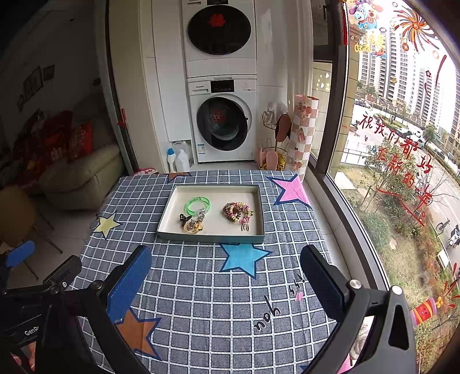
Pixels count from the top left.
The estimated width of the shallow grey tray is 30.5 centimetres.
